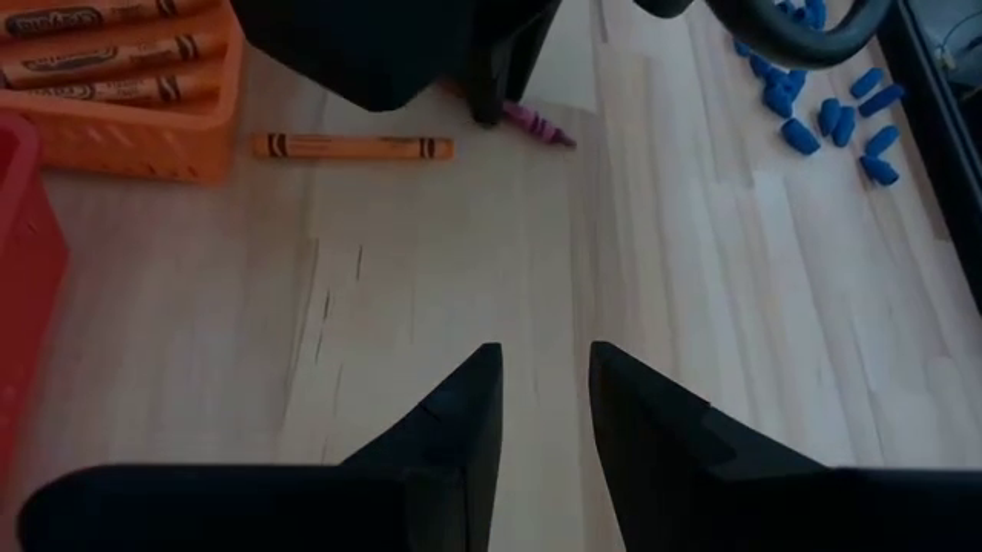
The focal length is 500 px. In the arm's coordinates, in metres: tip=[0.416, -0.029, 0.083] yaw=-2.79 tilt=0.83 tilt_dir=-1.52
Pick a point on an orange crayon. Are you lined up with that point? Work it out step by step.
Orange crayon: pixel (298, 146)
Where the gripper would land if it went straight down: (452, 418)
Offset right in the image ≈ -0.070 m
Offset up in the image ≈ 0.102 m
Image right, in the arm's axes = (cos(yaw), sin(yaw)) = (cos(-2.79), sin(-2.79)) = (-0.939, -0.344)
Image up, in the arm's axes = (-sin(yaw), cos(yaw)) = (0.344, -0.939)
Move = offset right × image right + offset up × image up = -0.070 × (-0.939, -0.344) + 0.102 × (0.344, -0.939) = (0.101, -0.072) m
Goal = tip + move = (0.416, -0.029) + (0.101, -0.072) = (0.517, -0.101) m
Length of the move = √(0.101² + (-0.072)²) = 0.124 m
Lined up (within 0.02 m)? 0.124 ≥ 0.02, so no
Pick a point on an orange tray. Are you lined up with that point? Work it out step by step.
Orange tray: pixel (151, 143)
Where the gripper would land if it went straight down: (452, 418)
Offset right in the image ≈ -0.111 m
Offset up in the image ≈ 0.076 m
Image right, in the arm's axes = (cos(yaw), sin(yaw)) = (cos(-2.79), sin(-2.79)) = (-0.939, -0.344)
Image up, in the arm's axes = (-sin(yaw), cos(yaw)) = (0.344, -0.939)
Move = offset right × image right + offset up × image up = -0.111 × (-0.939, -0.344) + 0.076 × (0.344, -0.939) = (0.130, -0.033) m
Goal = tip + move = (0.416, -0.029) + (0.130, -0.033) = (0.546, -0.062) m
Length of the move = √(0.130² + (-0.033)²) = 0.134 m
Lined up (within 0.02 m)? 0.134 ≥ 0.02, so no
